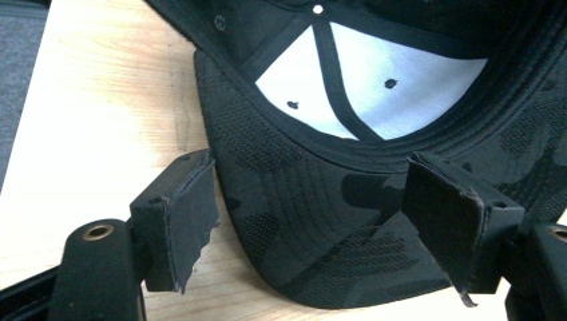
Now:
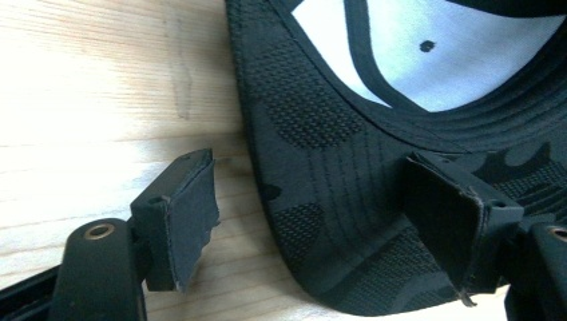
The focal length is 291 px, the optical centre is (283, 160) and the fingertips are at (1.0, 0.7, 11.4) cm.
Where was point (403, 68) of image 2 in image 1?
[370, 103]
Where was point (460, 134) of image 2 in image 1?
[393, 158]
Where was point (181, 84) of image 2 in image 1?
[181, 124]
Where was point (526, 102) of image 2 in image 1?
[452, 131]
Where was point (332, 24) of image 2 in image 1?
[308, 69]
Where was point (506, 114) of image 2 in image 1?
[434, 141]
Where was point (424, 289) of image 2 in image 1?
[373, 288]
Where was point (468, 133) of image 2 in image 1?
[400, 157]
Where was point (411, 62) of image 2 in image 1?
[377, 97]
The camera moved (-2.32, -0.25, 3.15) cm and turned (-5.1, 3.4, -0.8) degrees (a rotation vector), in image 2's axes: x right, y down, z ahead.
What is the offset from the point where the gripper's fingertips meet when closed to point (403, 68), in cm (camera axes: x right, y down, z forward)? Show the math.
Match in image 1: (370, 103)
Lens distortion: small
Corrected for the turn = (370, 103) rotated by (5.1, -3.4, 0.8) degrees = (354, 78)
Shift in x = 354 − 403 = -49 px
Pixels from centre = 354 − 283 = 71 px
Depth = (focal length × move right − pixels from centre × move ahead) / shift = (291 × (-2.32) − 71 × 3.15) / (-49) = (-675.12 − 223.65) / (-49) = -898.77 / (-49) = 18.3 cm
Right of the camera = (x − centre x) × depth / focal length = (403 − 283) × 18.3 / 291 = 7.5 cm
Down from the camera = (y − centre y) × depth / focal length = (68 − 160) × 18.3 / 291 = -5.8 cm
Offset = (right, down, depth) − fingertips = (7.5, -5.8, 18.3) − (1.0, 0.7, 11.4) = (6.5, -6.5, 6.9) cm
Between the fingers? no
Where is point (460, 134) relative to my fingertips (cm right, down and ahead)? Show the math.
Match in image 1: (393, 158)
Lens distortion: small
Corrected for the turn = (393, 158) rotated by (5.1, -3.4, 0.8) degrees = (374, 134)
Shift in x = 374 − 460 = -86 px
Pixels from centre = 374 − 283 = 91 px
Depth = (focal length × move right − pixels from centre × move ahead) / shift = (291 × (-2.32) − 91 × 3.15) / (-86) = (-675.12 − 286.65) / (-86) = -961.77 / (-86) = 11.2 cm
Right of the camera = (x − centre x) × depth / focal length = (460 − 283) × 11.2 / 291 = 6.8 cm
Down from the camera = (y − centre y) × depth / focal length = (134 − 160) × 11.2 / 291 = -1.0 cm
Offset = (right, down, depth) − fingertips = (6.8, -1.0, 11.2) − (1.0, 0.7, 11.4) = (5.8, -1.7, -0.2) cm
Between the fingers? no
